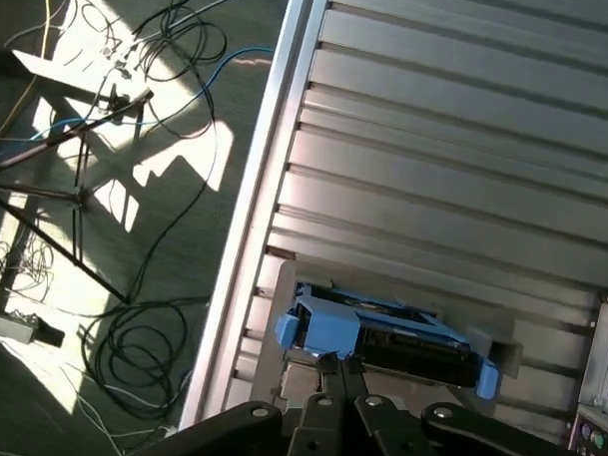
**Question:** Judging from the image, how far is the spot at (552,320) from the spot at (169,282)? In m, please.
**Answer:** 1.053 m

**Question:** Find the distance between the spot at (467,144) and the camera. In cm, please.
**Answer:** 36.2 cm

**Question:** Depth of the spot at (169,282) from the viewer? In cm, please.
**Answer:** 119.3 cm

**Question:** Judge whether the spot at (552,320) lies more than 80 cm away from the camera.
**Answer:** no

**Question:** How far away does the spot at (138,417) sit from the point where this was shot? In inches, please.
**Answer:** 46.8 in

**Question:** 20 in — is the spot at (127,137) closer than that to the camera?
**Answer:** no

